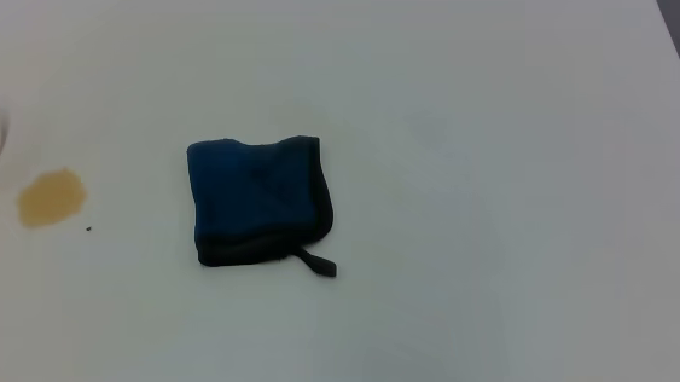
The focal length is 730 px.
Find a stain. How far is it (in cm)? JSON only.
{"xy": [56, 195], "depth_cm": 60.8}
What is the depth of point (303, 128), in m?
0.64
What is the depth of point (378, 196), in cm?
58.8
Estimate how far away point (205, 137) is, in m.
0.64
